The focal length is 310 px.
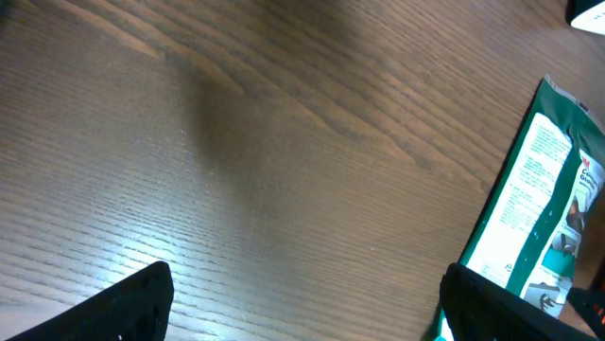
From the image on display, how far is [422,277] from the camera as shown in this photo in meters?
0.288

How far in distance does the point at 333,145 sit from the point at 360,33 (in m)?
0.096

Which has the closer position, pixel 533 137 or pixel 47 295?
pixel 47 295

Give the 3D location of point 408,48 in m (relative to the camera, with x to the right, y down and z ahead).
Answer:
(0.091, -0.107, 0.270)

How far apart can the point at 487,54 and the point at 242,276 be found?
30.4 cm

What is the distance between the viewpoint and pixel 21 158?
7.53 inches

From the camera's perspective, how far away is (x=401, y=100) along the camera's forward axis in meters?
0.270

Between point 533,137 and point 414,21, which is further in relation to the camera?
point 533,137

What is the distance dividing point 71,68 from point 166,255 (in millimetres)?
139

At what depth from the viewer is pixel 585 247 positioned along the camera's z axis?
354 millimetres

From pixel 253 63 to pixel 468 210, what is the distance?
0.793 ft

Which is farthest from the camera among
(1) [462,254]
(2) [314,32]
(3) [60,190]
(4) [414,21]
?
(1) [462,254]

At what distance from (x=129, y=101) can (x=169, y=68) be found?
0.035 metres

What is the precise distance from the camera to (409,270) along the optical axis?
28.3cm

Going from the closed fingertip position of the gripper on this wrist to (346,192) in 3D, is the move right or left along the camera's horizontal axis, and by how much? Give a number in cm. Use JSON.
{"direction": "right", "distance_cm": 3.5}

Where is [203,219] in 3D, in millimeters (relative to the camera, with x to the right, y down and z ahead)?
(-75, 36, 226)

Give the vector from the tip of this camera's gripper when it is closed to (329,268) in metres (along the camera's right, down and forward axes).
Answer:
(0.021, 0.049, 0.164)

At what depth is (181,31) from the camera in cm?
21.4

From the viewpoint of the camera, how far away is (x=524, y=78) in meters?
0.312

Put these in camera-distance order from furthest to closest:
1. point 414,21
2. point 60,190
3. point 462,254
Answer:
point 462,254, point 414,21, point 60,190

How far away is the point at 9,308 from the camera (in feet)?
0.638

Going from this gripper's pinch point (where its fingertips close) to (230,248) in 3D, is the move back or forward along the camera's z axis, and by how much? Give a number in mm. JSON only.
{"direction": "forward", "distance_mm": 138}

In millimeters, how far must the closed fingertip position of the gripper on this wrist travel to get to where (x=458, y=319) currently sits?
45

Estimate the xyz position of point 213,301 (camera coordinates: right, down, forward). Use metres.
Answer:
(-0.070, 0.099, 0.232)

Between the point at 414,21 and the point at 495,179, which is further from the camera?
the point at 495,179

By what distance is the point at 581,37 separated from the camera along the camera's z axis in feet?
1.095

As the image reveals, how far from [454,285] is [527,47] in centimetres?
33.2
